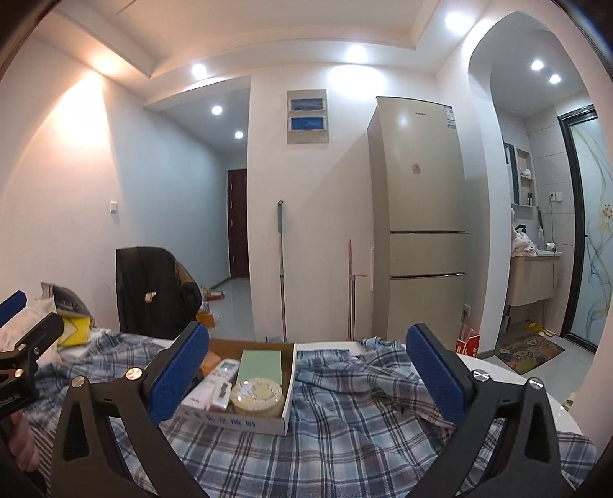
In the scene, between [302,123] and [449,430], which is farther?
[302,123]

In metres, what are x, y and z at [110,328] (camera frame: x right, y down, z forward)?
(-1.702, 0.632, 1.458)

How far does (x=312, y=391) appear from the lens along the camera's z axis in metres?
0.33

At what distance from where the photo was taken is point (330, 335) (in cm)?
179.3

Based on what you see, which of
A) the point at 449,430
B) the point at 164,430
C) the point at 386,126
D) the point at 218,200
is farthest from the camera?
the point at 218,200

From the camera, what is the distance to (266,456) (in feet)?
0.65

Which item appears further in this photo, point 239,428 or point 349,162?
point 349,162

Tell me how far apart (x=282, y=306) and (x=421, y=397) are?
154.8 centimetres

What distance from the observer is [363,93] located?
1571mm

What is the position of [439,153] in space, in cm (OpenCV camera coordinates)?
(78.2, -59.8, 112.1)

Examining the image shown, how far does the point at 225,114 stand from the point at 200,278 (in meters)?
2.35

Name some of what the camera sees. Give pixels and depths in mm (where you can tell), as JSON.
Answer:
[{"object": "beige fridge", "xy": [422, 215], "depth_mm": 1179}, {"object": "white remote", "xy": [209, 387]}, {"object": "blue plaid cloth", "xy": [345, 433], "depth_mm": 226}, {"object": "pale green flat box", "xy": [259, 366], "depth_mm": 351}, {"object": "shallow cardboard box", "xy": [286, 414], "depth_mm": 237}, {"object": "round cream container", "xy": [258, 397], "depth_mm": 254}]

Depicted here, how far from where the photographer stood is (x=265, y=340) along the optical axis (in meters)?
1.84

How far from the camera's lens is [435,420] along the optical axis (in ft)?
0.67

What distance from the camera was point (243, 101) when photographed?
2172 millimetres

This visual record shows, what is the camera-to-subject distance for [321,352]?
456 mm

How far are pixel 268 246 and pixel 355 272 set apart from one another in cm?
68.0

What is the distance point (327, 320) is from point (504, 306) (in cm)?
141.4
